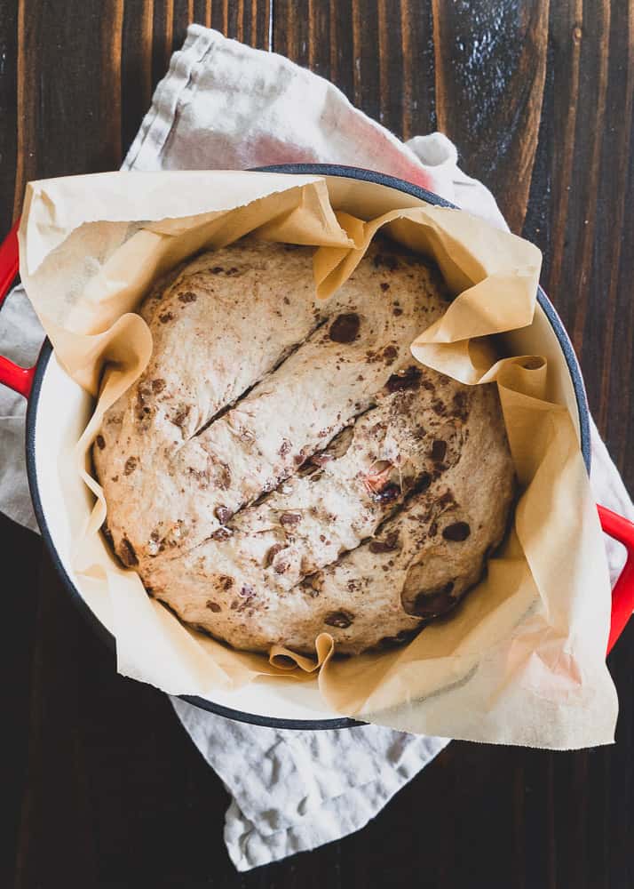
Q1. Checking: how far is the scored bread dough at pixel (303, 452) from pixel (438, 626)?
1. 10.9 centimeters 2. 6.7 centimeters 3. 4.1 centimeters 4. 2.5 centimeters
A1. 1

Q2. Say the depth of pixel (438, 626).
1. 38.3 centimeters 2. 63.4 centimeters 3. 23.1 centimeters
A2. 2

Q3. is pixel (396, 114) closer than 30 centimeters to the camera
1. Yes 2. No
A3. 2

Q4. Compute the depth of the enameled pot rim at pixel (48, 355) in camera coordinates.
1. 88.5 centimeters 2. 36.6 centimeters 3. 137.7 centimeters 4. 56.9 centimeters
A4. 4

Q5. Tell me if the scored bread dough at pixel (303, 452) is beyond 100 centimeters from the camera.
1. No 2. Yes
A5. 1

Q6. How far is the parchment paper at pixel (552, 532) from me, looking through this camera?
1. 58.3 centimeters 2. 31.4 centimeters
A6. 1

